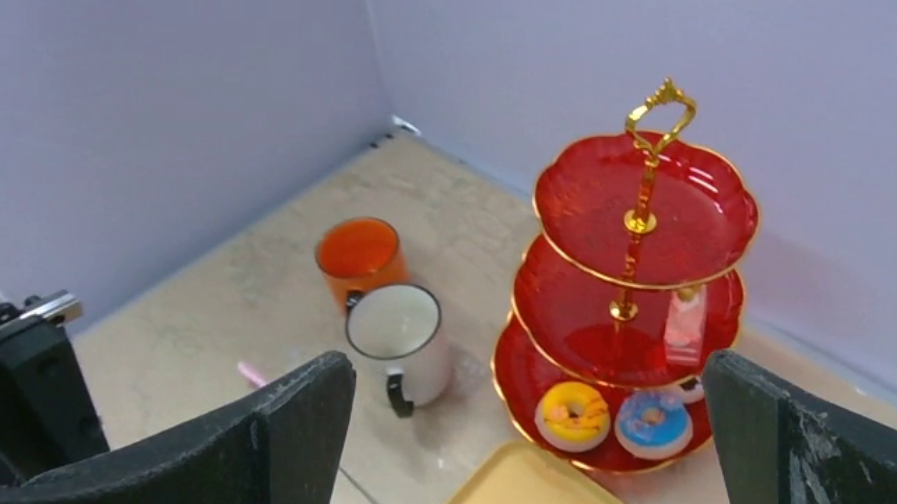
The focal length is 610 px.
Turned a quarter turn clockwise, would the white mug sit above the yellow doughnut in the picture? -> yes
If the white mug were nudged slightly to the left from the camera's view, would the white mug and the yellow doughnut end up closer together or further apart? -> further apart
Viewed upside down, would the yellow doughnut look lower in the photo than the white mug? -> no
